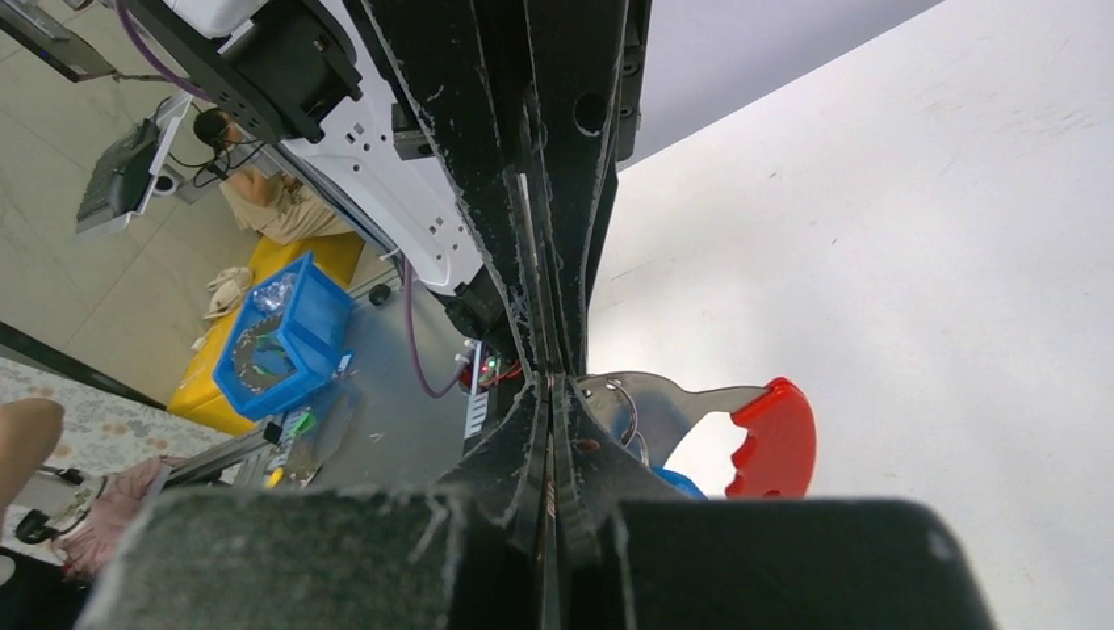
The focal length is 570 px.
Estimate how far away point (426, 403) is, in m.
0.711
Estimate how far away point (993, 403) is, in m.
0.370
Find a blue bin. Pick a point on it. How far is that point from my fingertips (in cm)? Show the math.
Where the fingertips would meet: at (552, 387), depth ≈ 14.9 cm
Blue bin: at (314, 315), depth ≈ 89.7 cm
Ahead = object depth − fingertip depth = 89.7 − 14.9 = 74.8 cm
Right of the fingertips ≈ -38.4 cm
Down from the fingertips ≈ -2.4 cm
Total distance = √(ahead² + right² + down²) = √(74.8² + (-38.4)² + (-2.4)²) = 84.1 cm
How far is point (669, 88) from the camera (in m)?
0.756
